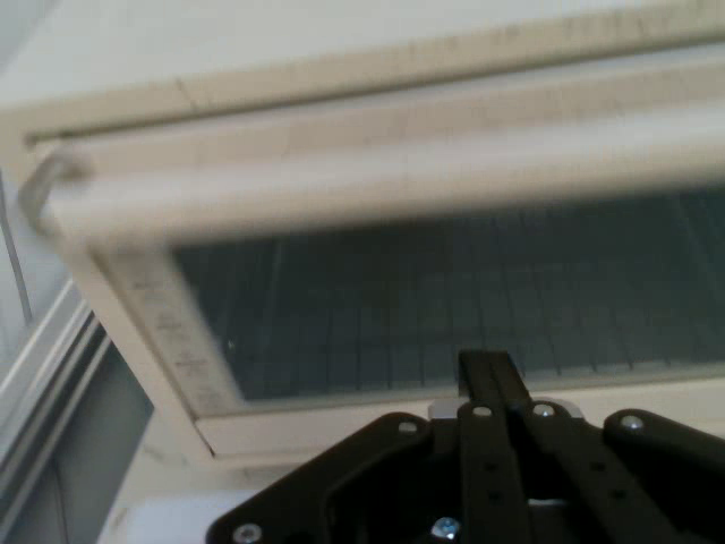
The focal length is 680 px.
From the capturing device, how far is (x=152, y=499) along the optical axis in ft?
1.636

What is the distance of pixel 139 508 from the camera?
0.495 meters

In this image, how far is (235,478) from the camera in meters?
0.494

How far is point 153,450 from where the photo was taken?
0.532m
